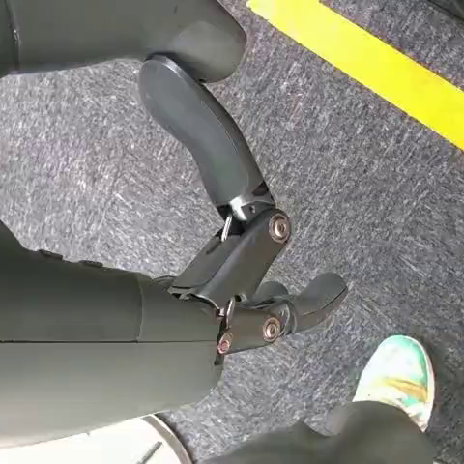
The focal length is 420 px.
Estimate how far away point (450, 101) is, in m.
0.547
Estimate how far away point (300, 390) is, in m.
0.775
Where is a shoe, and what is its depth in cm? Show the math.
Pixel: (394, 384)
Edges: (368, 362), (434, 391)
Size in pixels = sqrt((434 - 368)^2 + (391 - 362)^2) = 72 px
Real size: about 10.3 cm
Depth = focal length * real size / size in pixels = 420 * 10.3 / 72 = 60.1 cm
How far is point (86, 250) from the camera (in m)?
0.936
